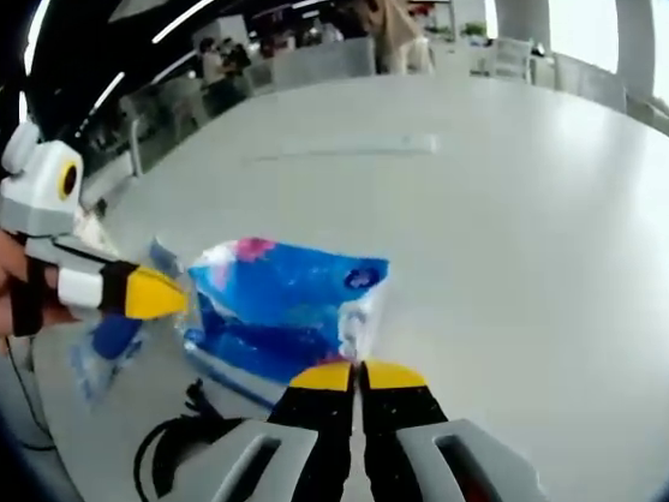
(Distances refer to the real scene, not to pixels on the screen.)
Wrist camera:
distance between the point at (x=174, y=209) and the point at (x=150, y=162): 438 cm
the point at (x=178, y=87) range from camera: 293 cm
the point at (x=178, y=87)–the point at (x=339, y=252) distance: 460 cm
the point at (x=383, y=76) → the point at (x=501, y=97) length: 42 cm
